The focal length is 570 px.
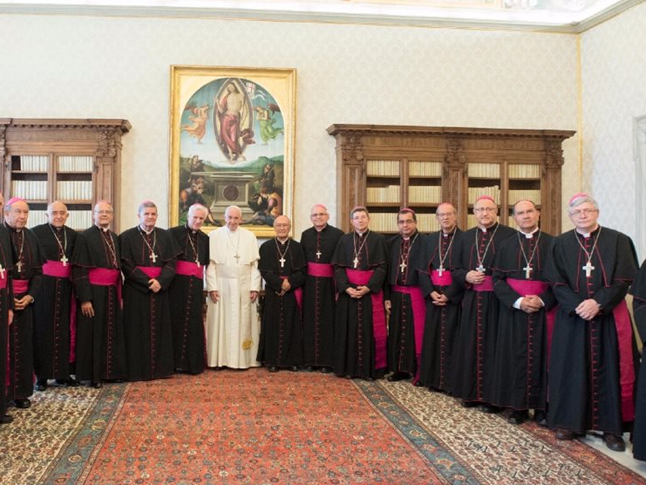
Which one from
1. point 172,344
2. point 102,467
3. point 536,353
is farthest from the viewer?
point 172,344

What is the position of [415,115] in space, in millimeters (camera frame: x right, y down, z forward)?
(1353, -1904, 8792)

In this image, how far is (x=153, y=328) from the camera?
6.29 meters

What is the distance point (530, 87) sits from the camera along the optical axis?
9156 mm

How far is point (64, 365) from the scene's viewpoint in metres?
5.86

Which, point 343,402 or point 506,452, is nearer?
point 506,452

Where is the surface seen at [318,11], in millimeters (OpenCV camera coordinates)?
(-88, -3385, 8425)

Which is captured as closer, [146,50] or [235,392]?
[235,392]

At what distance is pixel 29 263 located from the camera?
17.2ft

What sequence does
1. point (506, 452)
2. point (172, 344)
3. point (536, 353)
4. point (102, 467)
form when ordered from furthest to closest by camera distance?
1. point (172, 344)
2. point (536, 353)
3. point (506, 452)
4. point (102, 467)

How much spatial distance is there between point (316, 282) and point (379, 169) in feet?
7.21

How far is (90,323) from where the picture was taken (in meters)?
6.00

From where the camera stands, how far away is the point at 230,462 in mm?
3919

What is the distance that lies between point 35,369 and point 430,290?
4347 millimetres

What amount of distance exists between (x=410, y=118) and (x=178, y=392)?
5352mm

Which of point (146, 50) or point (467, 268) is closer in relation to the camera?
point (467, 268)

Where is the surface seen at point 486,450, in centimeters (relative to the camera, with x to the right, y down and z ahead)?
(122, 157, 446)

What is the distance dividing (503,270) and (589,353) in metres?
0.99

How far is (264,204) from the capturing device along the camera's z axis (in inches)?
325

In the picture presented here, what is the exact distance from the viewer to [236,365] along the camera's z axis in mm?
6956

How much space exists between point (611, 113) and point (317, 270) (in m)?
4.95

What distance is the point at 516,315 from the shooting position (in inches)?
211

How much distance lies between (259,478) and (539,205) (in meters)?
6.61
